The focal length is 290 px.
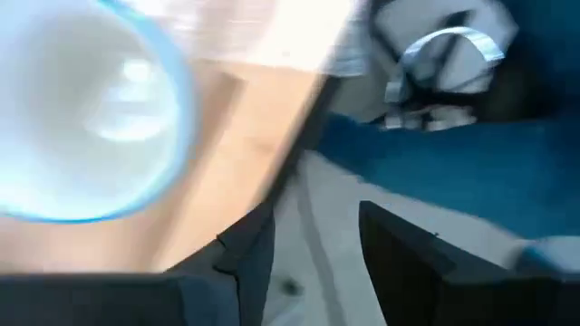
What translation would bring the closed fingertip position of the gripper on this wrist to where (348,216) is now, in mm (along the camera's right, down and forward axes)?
(213, 184, 1064)

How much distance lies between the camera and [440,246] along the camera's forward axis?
0.070m

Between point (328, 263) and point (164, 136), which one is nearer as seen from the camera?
point (164, 136)

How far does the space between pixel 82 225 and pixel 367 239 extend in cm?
21.0

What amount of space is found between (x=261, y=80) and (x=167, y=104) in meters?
0.069

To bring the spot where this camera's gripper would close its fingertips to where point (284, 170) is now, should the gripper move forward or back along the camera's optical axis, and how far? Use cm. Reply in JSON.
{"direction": "forward", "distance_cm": 13.5}

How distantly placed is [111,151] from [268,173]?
114 millimetres

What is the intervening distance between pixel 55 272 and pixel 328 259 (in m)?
1.093

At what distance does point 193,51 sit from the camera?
0.200m

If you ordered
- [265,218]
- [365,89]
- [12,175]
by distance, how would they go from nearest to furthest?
[265,218]
[12,175]
[365,89]

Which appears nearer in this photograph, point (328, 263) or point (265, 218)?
point (265, 218)

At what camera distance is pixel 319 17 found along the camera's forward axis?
0.718 feet

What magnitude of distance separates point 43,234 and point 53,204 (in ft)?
0.079

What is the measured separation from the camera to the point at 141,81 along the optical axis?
0.641 ft

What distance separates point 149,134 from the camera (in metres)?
0.206

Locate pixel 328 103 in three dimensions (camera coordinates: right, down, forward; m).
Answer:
(0.029, -0.051, 0.241)

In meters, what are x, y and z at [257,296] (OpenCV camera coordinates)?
(-0.009, 0.034, 0.077)

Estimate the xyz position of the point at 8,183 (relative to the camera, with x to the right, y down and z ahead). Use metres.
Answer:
(-0.183, 0.011, 0.188)

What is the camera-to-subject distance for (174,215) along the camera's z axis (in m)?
0.226

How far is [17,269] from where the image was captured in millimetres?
202

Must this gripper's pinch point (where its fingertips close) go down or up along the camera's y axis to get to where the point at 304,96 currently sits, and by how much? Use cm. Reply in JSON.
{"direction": "up", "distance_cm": 7.4}

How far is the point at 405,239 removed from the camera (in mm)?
74

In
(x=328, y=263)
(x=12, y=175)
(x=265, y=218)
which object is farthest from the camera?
(x=328, y=263)

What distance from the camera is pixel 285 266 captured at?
116.1 centimetres

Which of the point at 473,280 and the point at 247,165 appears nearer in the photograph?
the point at 473,280

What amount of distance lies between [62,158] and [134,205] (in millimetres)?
55

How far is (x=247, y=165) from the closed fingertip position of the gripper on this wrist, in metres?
0.133
